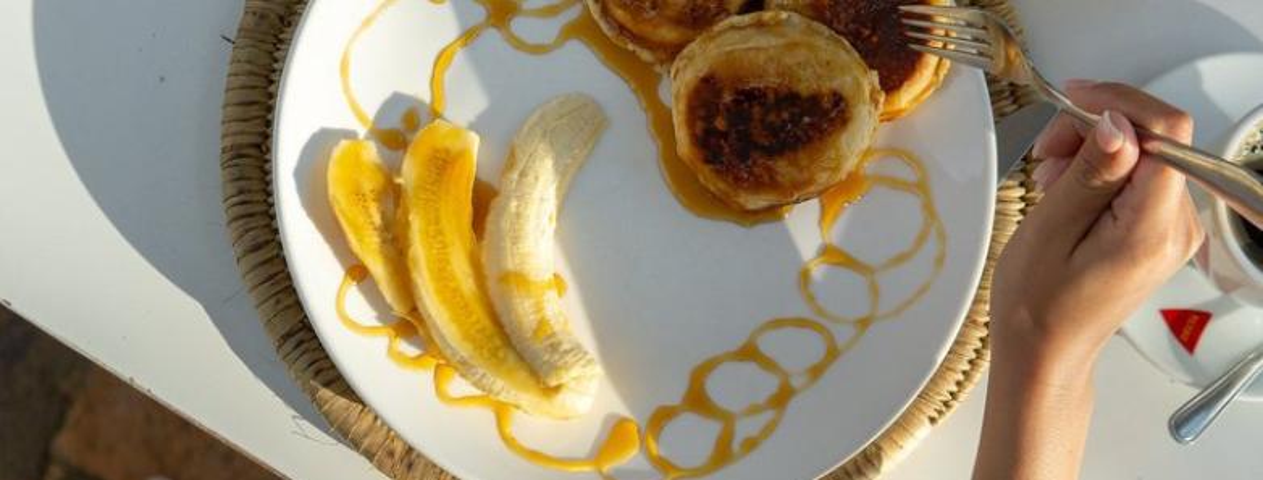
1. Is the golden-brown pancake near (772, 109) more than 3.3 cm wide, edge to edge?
yes
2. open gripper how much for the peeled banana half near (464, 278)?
roughly 2.6 cm
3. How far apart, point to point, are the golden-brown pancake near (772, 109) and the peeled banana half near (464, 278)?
roughly 13.4 cm
